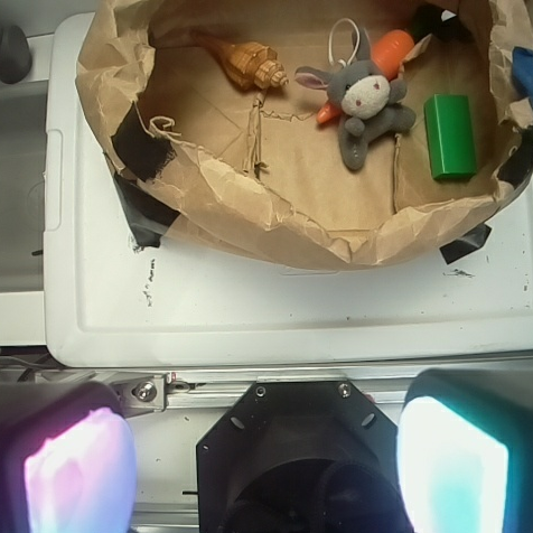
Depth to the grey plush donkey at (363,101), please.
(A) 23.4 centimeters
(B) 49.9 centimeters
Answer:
(A) 23.4 centimeters
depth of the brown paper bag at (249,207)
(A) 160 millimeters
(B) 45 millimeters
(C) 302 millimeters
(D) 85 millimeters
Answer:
(A) 160 millimeters
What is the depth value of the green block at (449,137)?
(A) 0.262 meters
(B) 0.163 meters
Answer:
(A) 0.262 meters
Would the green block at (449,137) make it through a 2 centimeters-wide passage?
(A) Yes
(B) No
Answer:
(B) No
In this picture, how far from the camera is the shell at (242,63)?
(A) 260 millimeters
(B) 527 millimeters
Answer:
(A) 260 millimeters
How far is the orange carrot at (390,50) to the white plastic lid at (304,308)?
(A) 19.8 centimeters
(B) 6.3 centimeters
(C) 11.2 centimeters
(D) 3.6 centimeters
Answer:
(A) 19.8 centimeters
